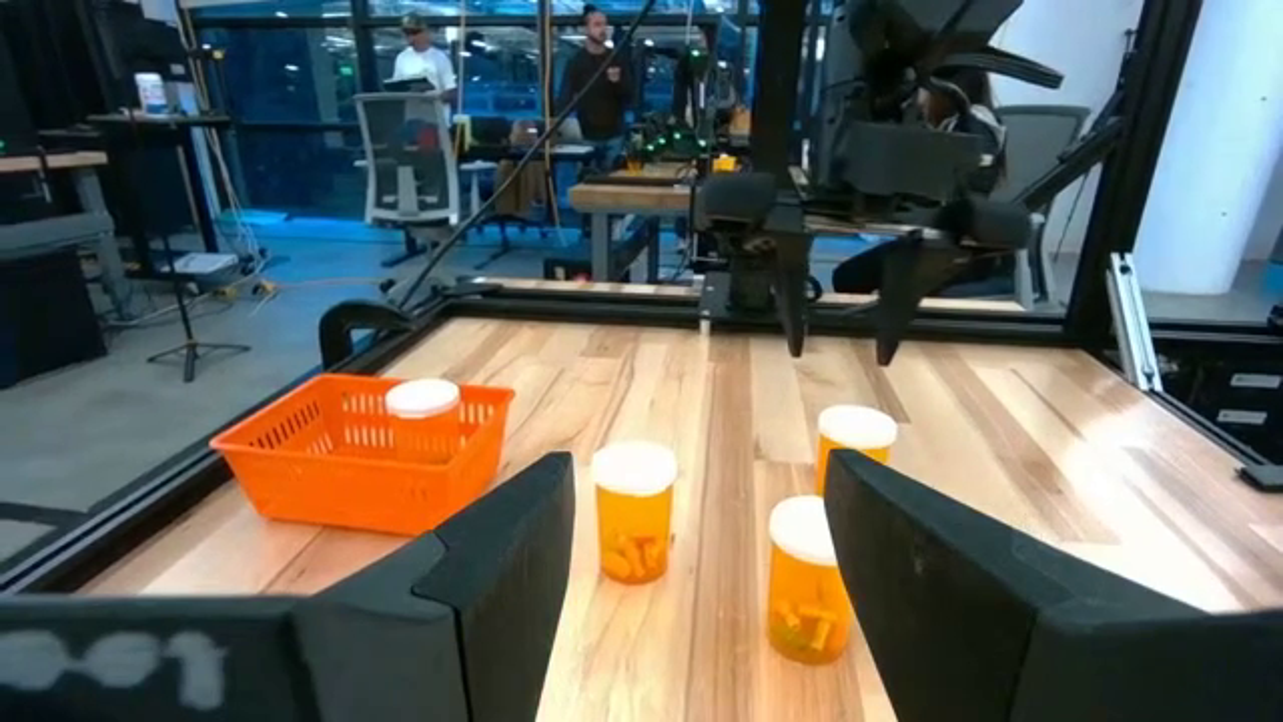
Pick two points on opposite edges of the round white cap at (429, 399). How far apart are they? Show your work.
Physical span ≈ 4.7 cm
Endpoints: (385, 399), (460, 399)
Apparent span = 460 - 385 = 75 px
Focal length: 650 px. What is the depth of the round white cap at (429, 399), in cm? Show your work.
Distance from the camera = focal length × physical span / apparent span = 650 × 4.7 / 75 = 40.7 cm
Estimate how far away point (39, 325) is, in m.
2.646
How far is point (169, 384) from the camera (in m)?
2.611
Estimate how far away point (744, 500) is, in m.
0.430
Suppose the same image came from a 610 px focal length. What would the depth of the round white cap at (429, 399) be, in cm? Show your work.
Distance from the camera = focal length × physical span / apparent span = 610 × 4.7 / 75 = 38.2 cm
